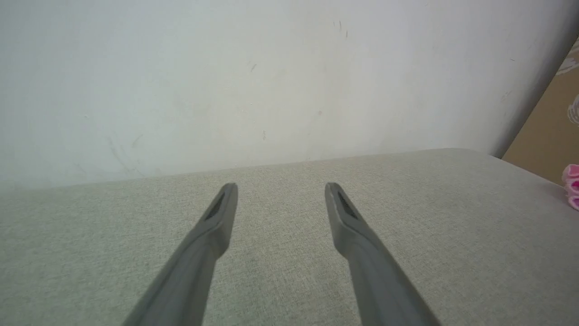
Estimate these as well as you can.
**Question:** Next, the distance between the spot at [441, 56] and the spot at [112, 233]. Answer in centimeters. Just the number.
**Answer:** 71.6

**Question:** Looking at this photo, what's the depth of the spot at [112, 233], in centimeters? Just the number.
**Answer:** 19.4

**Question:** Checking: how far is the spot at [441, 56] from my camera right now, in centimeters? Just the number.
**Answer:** 54.3

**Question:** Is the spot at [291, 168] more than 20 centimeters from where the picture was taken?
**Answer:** Yes.

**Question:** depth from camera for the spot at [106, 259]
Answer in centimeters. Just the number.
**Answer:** 16.8

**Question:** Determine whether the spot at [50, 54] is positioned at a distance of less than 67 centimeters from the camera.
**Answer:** Yes.

